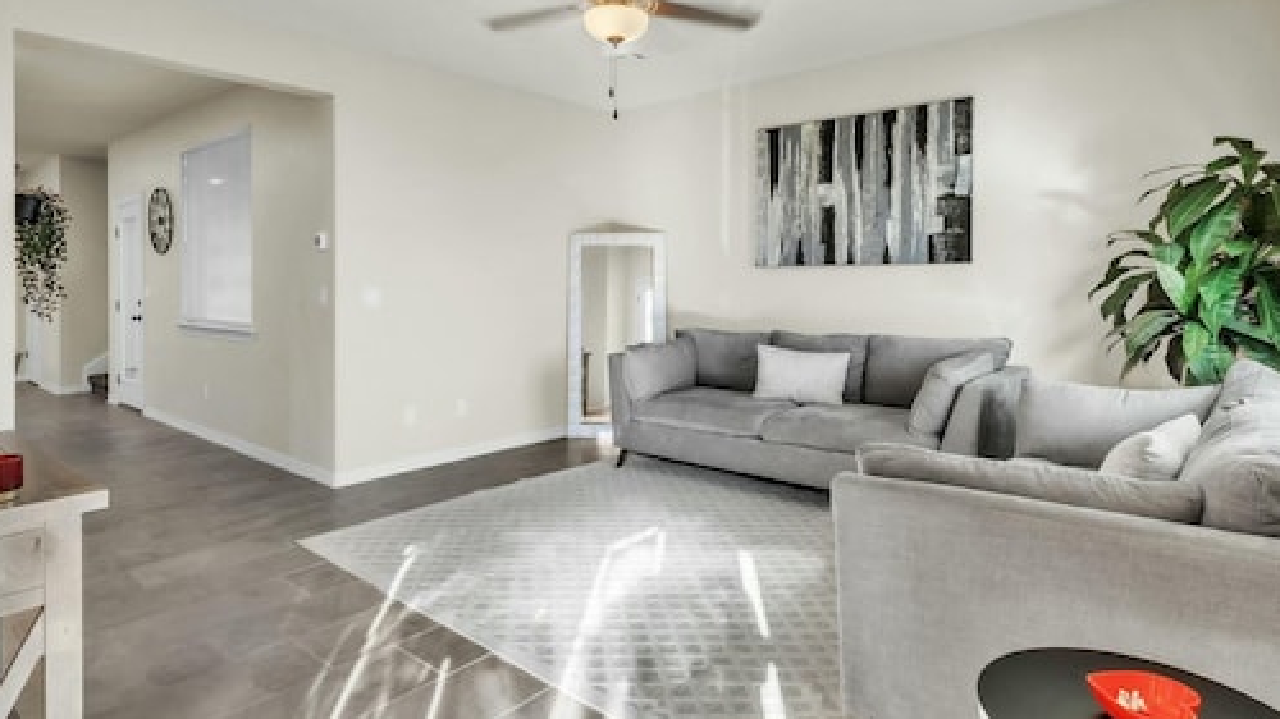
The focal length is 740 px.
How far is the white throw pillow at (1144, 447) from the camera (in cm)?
207.6
